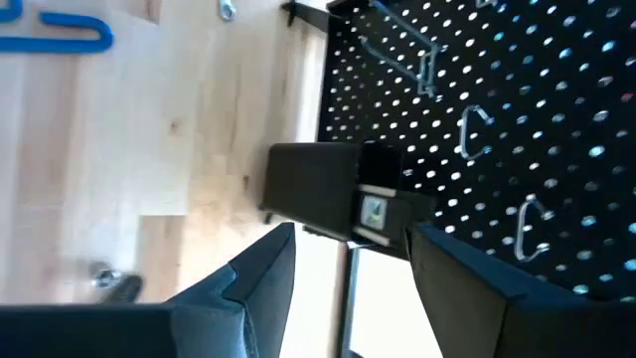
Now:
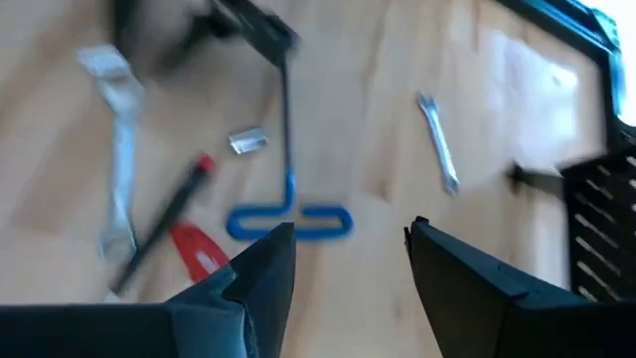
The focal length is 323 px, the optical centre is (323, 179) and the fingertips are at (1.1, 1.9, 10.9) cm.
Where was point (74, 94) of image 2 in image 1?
out of view
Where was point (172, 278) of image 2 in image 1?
out of view
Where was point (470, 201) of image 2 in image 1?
[246, 30]
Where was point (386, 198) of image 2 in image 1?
[152, 17]
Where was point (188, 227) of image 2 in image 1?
out of view
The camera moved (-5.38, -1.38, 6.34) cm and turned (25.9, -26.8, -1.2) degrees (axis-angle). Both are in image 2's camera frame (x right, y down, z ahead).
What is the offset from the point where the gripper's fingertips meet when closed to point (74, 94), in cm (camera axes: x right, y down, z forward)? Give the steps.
Same point in image 1: out of view, so can't triangulate
Depth ≈ 23.0 cm
Right of the camera ≈ -18.1 cm
Down from the camera ≈ -6.1 cm
Offset = (right, down, depth) - fingertips = (-18.1, -6.1, 23.0) - (1.1, 1.9, 10.9) = (-19.2, -8.0, 12.1) cm
If I closed now, would that point be between the fingertips? no
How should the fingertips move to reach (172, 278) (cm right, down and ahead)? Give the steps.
Same point in image 1: out of view, so can't triangulate
Depth ≈ 22.3 cm
Right of the camera ≈ -10.6 cm
Down from the camera ≈ 6.9 cm
Offset = (right, down, depth) - fingertips = (-10.6, 6.9, 22.3) - (1.1, 1.9, 10.9) = (-11.7, 5.0, 11.4) cm
If I closed now, would that point be between the fingertips? no
